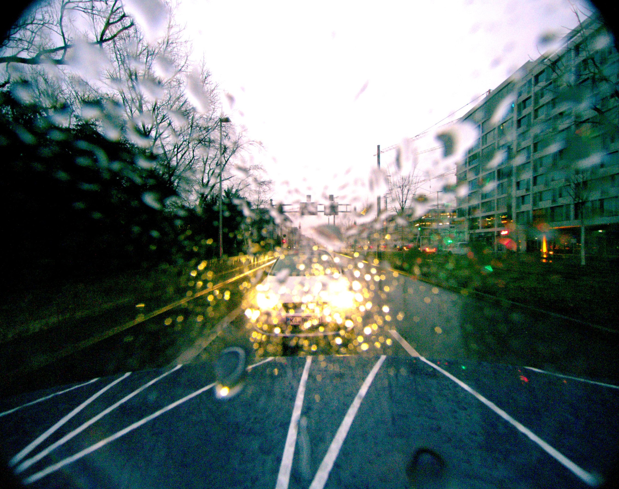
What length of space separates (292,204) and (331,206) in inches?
202

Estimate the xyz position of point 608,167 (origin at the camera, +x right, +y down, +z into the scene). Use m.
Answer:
(37.97, -10.13, 27.74)

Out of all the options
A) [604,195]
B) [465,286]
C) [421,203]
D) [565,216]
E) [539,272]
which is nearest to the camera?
[465,286]

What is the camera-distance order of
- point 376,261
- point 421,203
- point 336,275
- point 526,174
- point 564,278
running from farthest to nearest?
point 526,174
point 376,261
point 421,203
point 564,278
point 336,275

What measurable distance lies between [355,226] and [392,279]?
1920 centimetres

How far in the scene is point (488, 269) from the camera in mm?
12120

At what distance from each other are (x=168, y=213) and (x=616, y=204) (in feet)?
157

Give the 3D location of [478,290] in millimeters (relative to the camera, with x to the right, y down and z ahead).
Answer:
(5200, 1347, 6723)

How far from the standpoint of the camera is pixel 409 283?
8802 mm

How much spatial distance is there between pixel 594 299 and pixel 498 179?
178 feet

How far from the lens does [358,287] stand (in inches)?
326

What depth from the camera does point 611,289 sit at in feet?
21.9

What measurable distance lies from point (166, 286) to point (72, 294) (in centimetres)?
275

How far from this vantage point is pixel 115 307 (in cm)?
510

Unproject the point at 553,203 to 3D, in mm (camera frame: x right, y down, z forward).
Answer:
(37803, -6694, 33861)

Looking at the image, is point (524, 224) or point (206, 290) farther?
point (524, 224)

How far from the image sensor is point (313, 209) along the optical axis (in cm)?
2905

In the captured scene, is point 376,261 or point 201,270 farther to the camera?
point 376,261

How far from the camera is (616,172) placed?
26771 millimetres

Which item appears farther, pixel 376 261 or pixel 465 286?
pixel 376 261

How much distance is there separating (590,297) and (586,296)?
0.22 metres

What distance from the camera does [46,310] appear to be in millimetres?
3785

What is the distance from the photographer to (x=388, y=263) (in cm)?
1642
